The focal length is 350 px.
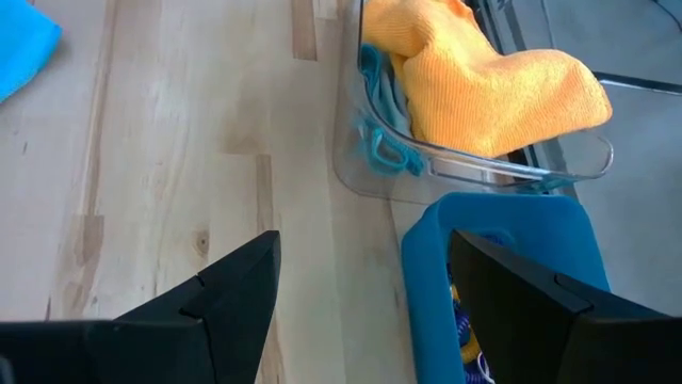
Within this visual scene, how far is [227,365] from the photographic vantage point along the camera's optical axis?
6.8cm

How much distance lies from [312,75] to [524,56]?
0.167 metres

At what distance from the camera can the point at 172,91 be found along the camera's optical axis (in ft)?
0.874

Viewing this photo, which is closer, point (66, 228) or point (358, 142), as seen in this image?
point (66, 228)

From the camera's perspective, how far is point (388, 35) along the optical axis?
0.229 m

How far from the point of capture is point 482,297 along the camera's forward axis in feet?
0.284

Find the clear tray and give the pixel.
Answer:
[469, 165]

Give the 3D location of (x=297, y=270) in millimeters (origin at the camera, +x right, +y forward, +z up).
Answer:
(-30, 246, -57)

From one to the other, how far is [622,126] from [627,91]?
27.4cm

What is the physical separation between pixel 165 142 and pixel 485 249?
236mm

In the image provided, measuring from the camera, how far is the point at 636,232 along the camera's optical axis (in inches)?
60.96

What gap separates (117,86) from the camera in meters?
0.256

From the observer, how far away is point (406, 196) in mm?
287

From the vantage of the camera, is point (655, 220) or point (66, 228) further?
point (655, 220)

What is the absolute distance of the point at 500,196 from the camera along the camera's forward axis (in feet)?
0.760

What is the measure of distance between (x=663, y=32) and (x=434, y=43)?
2.988 metres

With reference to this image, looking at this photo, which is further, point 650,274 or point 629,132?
point 629,132

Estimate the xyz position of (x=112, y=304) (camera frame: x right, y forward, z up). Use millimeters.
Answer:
(-138, 208, -70)
